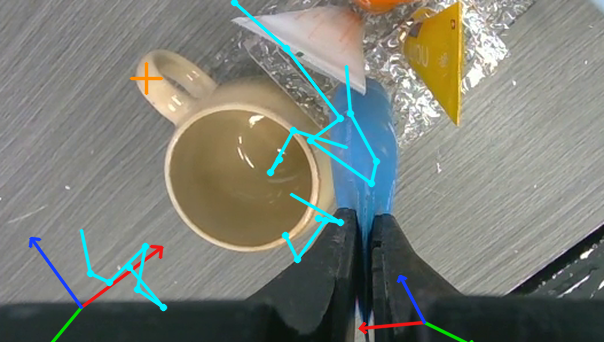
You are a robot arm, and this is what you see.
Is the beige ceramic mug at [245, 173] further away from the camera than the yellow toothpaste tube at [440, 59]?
Yes.
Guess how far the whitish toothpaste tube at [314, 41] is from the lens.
181 mm.
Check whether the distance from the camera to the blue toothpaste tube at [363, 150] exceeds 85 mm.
Yes.
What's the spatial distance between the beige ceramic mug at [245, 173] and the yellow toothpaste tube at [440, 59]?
186 mm.
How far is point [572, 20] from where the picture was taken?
303 mm.
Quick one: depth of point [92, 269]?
419 mm.
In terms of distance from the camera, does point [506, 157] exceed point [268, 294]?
Yes.
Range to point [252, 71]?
349 mm.
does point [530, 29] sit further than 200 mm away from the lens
Yes.
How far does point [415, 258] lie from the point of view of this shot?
99 mm.
